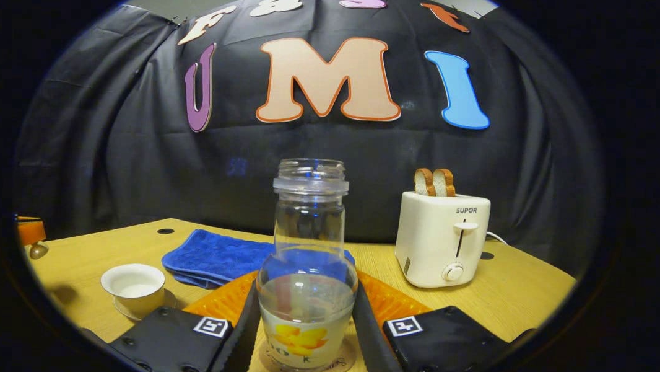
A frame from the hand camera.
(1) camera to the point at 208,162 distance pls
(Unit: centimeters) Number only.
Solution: 52.2
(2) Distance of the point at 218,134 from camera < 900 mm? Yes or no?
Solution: Yes
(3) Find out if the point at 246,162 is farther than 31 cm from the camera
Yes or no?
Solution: Yes
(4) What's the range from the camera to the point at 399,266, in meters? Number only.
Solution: 0.377
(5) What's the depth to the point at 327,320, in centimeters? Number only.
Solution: 8.4
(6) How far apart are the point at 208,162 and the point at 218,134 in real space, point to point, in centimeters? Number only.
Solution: 10.4
